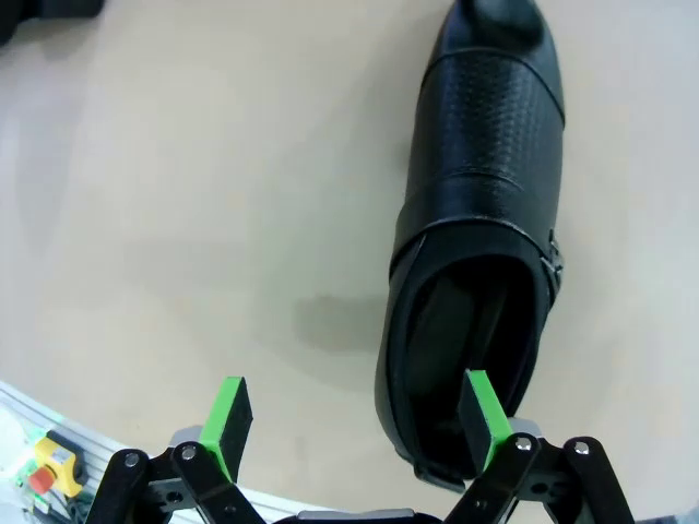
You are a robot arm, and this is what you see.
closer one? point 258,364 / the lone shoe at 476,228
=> lone shoe at 476,228
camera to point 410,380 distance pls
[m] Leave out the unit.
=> 0.166
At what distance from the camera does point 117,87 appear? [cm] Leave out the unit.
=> 23.2
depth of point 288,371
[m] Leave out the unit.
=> 0.263
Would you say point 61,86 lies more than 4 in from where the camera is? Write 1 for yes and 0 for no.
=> 1
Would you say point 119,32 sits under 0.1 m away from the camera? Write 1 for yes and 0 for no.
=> 0
